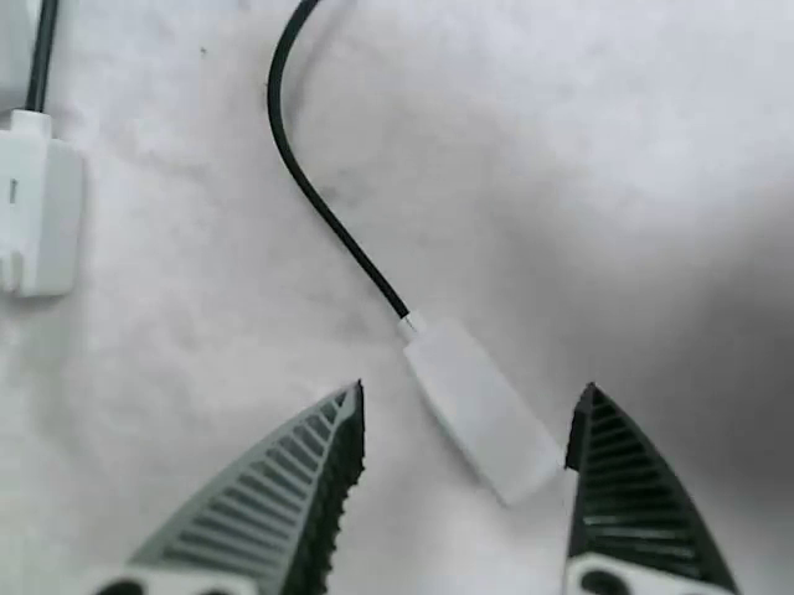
**Question:** Splitting the picture with one vertical line so the white plug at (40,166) and the white moulded outlet socket block at (498,433) land on different sides, which side gets the white plug: right or left?
**Answer:** left

**Question:** In a 1x2 grid whose cells are indexed by increasing x, which cell contains the white plug, column 0 or column 1?
**Answer:** column 0

